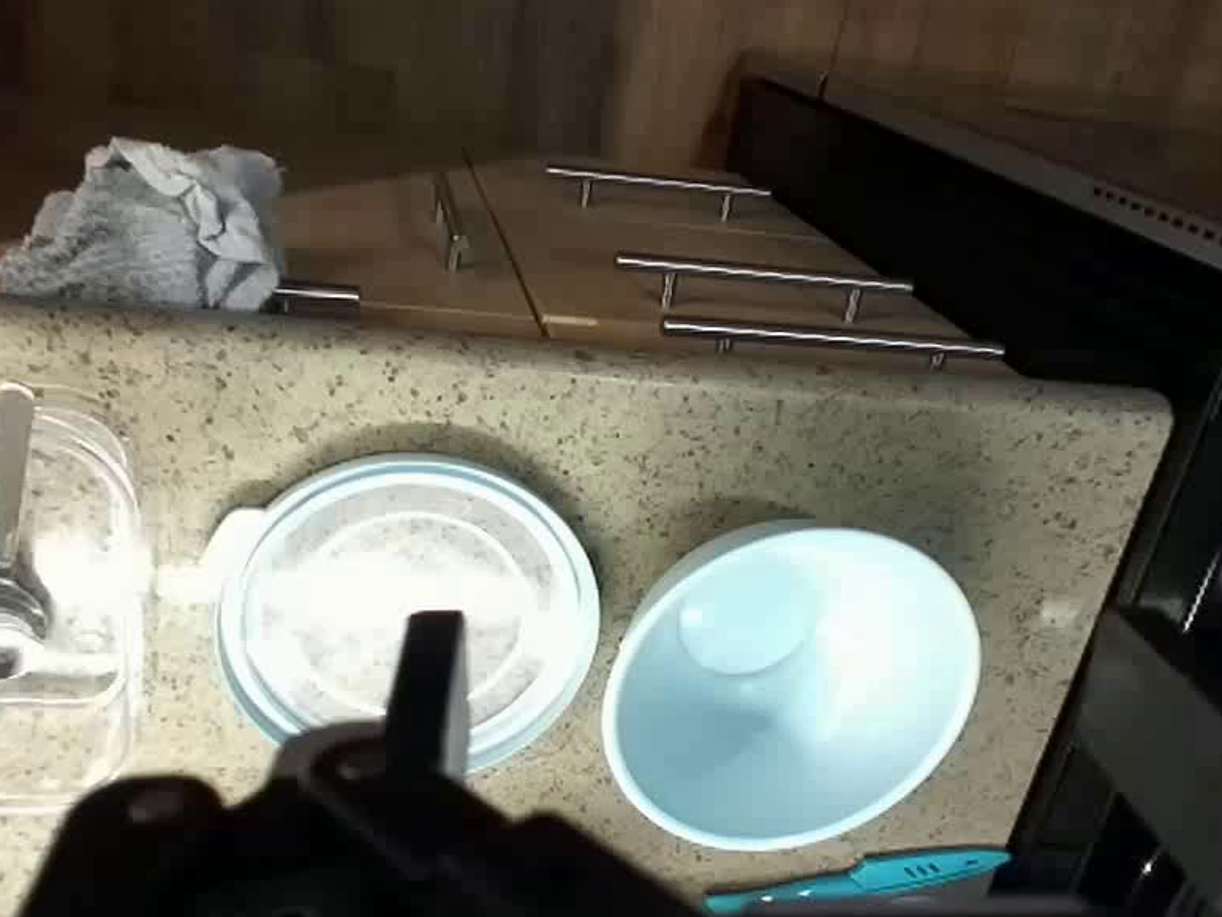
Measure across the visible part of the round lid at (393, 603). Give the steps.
Real span ≈ 18.3 cm
Edge pixels: (229, 578), (596, 635)
Apparent span = √((596 - 229)² + (635 - 578)²) = 371 px
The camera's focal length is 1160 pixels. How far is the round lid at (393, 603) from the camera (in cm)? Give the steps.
Distance = focal length · real span / apparent span = 1160 · 18.3 / 371 = 57.2 cm
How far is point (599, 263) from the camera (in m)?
0.755
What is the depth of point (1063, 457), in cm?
60.4
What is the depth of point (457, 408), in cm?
53.7
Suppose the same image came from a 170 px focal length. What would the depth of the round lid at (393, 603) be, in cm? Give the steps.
Distance = focal length · real span / apparent span = 170 · 18.3 / 371 = 8.4 cm
